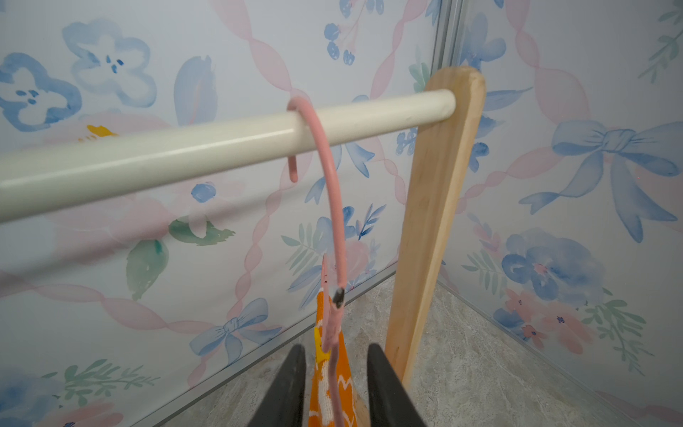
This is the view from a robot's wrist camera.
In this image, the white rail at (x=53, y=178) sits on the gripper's left.
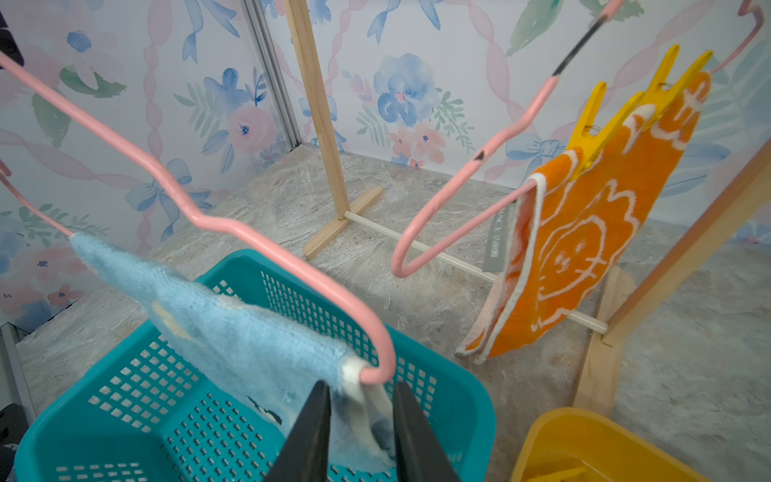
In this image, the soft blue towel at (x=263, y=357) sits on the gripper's left.
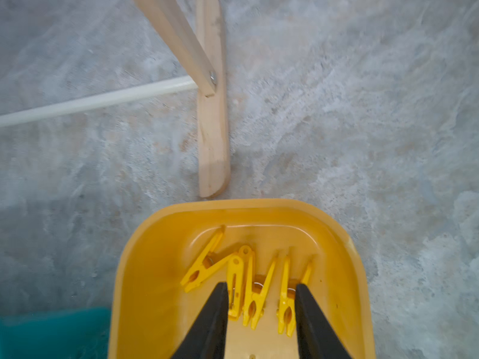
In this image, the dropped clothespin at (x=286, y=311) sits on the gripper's right.
